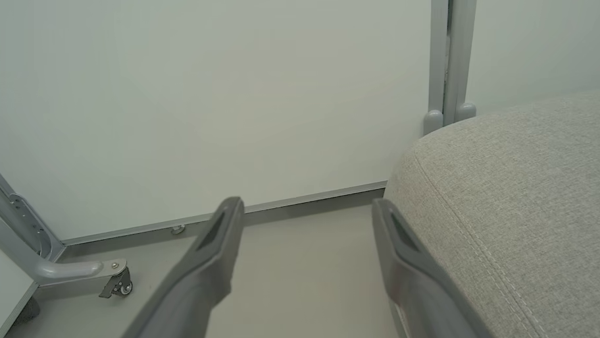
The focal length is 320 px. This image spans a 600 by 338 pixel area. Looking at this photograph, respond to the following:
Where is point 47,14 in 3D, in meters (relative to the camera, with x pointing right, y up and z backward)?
(-0.439, 0.270, -0.547)

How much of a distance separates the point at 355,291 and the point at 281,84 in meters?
0.432

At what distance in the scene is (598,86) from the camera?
26.75 inches

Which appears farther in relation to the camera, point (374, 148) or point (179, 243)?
point (179, 243)

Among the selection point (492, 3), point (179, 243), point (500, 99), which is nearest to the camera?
point (492, 3)

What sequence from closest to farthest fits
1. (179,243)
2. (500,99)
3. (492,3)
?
(492,3), (500,99), (179,243)

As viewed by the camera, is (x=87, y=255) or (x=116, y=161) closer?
(x=116, y=161)

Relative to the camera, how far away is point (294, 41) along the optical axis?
0.603m

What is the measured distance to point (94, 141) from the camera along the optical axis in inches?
26.75

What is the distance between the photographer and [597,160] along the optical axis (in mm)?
280

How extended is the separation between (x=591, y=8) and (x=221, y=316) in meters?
0.930

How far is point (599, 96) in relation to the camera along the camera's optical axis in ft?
1.241

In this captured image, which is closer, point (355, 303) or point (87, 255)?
point (355, 303)

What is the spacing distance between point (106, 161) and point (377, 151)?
609 millimetres

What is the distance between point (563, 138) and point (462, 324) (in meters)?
0.347

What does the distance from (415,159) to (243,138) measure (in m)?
0.401

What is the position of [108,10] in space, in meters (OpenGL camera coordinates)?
(-0.332, 0.274, -0.553)

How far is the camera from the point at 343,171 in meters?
0.757

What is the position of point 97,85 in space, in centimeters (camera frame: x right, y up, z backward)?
(-39.4, 16.2, -61.8)

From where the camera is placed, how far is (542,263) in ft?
0.752

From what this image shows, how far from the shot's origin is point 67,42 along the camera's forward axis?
0.573m

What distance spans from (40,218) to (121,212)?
0.683 ft

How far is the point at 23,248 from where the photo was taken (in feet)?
2.195
